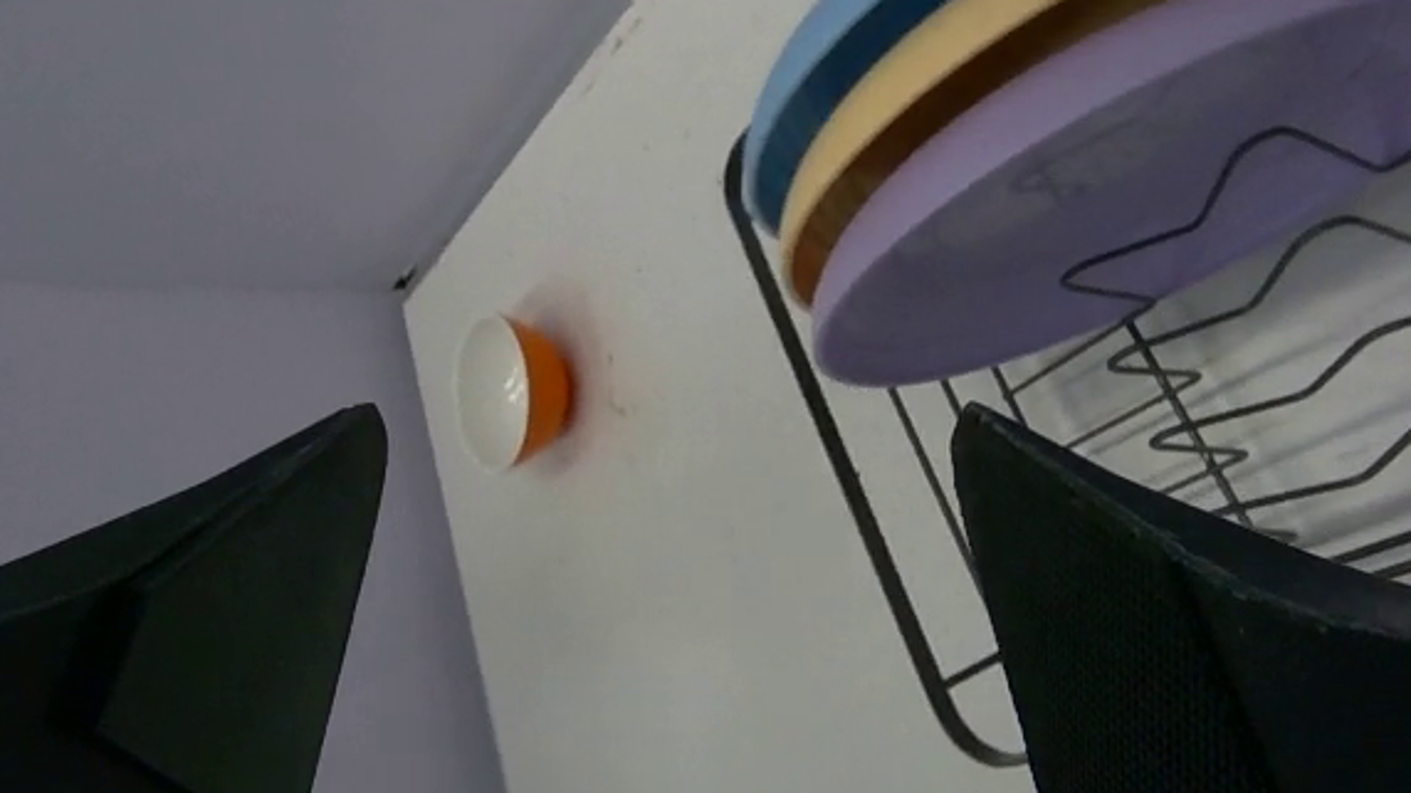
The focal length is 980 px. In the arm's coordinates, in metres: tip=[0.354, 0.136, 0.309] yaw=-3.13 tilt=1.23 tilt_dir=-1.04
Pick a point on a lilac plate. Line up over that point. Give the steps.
Lilac plate: pixel (1123, 181)
Where the gripper would land: (1379, 391)
Offset right in the picture: about -0.019 m
Offset up in the picture: about 0.059 m
Picture right, in the arm's axes = (cos(yaw), sin(yaw)) = (cos(-3.13), sin(-3.13)) = (-1.000, -0.012)
Picture up, in the arm's axes = (-sin(yaw), cos(yaw)) = (0.012, -1.000)
Move = offset right * picture right + offset up * picture up = -0.019 * (-1.000, -0.012) + 0.059 * (0.012, -1.000) = (0.020, -0.059) m
New position = tip + move = (0.354, 0.136) + (0.020, -0.059) = (0.374, 0.077) m
Distance to move = sqrt(0.020^2 + (-0.059)^2) = 0.062 m
Lined up before moving (within 0.02 m)? 0.062 >= 0.02, so no
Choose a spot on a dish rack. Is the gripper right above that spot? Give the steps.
Dish rack: pixel (851, 502)
Where the gripper would land: (1379, 391)
Offset right in the picture: about -0.238 m
Offset up in the picture: about -0.059 m
Picture right, in the arm's axes = (cos(yaw), sin(yaw)) = (cos(-3.13), sin(-3.13)) = (-1.000, -0.012)
Picture up, in the arm's axes = (-sin(yaw), cos(yaw)) = (0.012, -1.000)
Move = offset right * picture right + offset up * picture up = -0.238 * (-1.000, -0.012) + (-0.059) * (0.012, -1.000) = (0.237, 0.062) m
New position = tip + move = (0.354, 0.136) + (0.237, 0.062) = (0.591, 0.198) m
Distance to move = sqrt(0.237^2 + 0.062^2) = 0.245 m
Lined up (within 0.02 m)? 0.245 >= 0.02, so no
